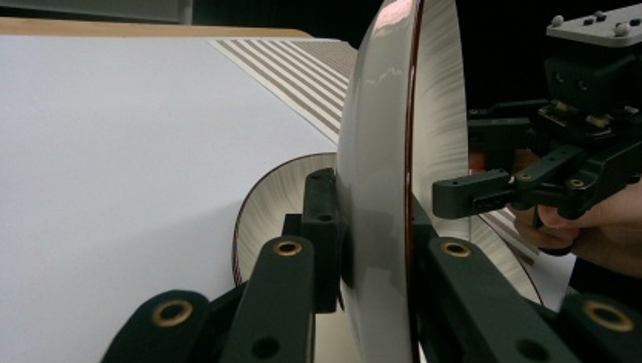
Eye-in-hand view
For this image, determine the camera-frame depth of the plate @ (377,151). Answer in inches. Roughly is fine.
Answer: 3 in
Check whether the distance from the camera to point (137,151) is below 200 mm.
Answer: nope
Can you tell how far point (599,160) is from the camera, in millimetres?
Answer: 175 mm
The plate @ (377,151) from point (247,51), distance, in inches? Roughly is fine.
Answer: 17 in
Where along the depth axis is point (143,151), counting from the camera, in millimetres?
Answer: 246 mm
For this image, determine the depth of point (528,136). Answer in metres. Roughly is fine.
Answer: 0.21 m
